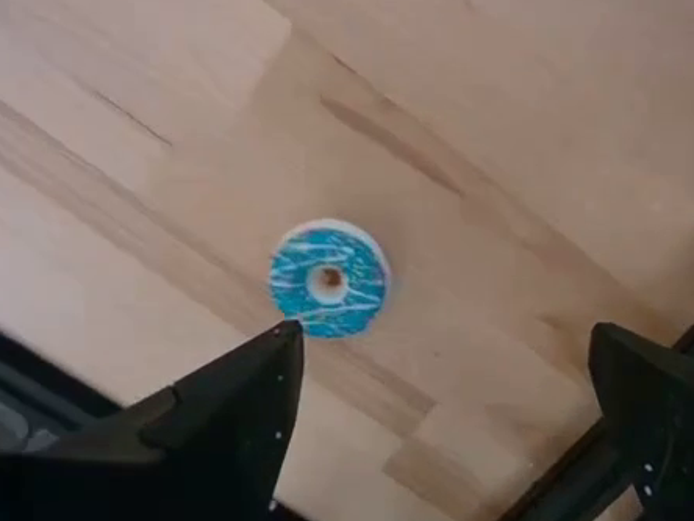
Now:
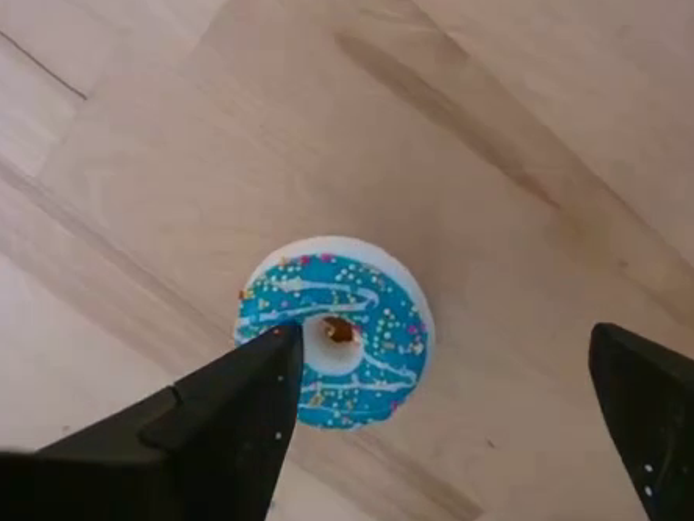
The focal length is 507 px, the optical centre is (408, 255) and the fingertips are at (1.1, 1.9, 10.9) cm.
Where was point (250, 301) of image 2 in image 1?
[278, 258]
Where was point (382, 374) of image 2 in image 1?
[359, 299]
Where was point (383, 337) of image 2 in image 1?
[358, 275]
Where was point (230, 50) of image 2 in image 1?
[260, 113]
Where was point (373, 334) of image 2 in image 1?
[351, 274]
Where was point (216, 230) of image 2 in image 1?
[255, 221]
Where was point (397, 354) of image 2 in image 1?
[367, 286]
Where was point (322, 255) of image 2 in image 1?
[320, 228]
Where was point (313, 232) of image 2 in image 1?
[315, 217]
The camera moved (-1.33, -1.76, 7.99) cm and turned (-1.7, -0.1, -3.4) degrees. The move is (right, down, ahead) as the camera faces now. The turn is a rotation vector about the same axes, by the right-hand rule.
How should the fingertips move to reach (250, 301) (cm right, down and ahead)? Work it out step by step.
Same point in image 1: (278, 258)
Lens distortion: small
Without the rotation = (278, 258) rotated by (1.7, 0.1, 3.4) degrees = (279, 235)
Parallax in y = 235 - 301 = -66 px
Pixels from centre = 235 - 255 = -20 px
Depth = (focal length × move down - pixels from centre × move ahead) / parallax = (507 × (-1.76) - (-20) × 7.99) / (-66) = (-892.32 - (-159.8)) / (-66) = -732.52 / (-66) = 11.1 cm
Right of the camera = (x - centre x) × depth / focal length = (250 - 408) × 11.1 / 507 = -3.5 cm
Down from the camera = (y - centre y) × depth / focal length = (301 - 255) × 11.1 / 507 = 1.0 cm
Offset = (right, down, depth) - fingertips = (-3.5, 1.0, 11.1) - (1.1, 1.9, 10.9) = (-4.6, -0.9, 0.2) cm
Between the fingers? maybe
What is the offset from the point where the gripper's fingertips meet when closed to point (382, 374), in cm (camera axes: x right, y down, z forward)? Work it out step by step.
Same point in image 1: (359, 299)
Lens distortion: small
Without the rotation = (359, 299) rotated by (1.7, 0.1, 3.4) degrees = (358, 281)
Parallax in y = 281 - 374 = -93 px
Pixels from centre = 281 - 255 = 26 px
Depth = (focal length × move down - pixels from centre × move ahead) / parallax = (507 × (-1.76) - 26 × 7.99) / (-93) = (-892.32 - 207.74) / (-93) = -1100.06 / (-93) = 11.8 cm
Right of the camera = (x - centre x) × depth / focal length = (382 - 408) × 11.8 / 507 = -0.6 cm
Down from the camera = (y - centre y) × depth / focal length = (374 - 255) × 11.8 / 507 = 2.8 cm
Offset = (right, down, depth) - fingertips = (-0.6, 2.8, 11.8) - (1.1, 1.9, 10.9) = (-1.7, 0.9, 0.9) cm
Between the fingers? maybe
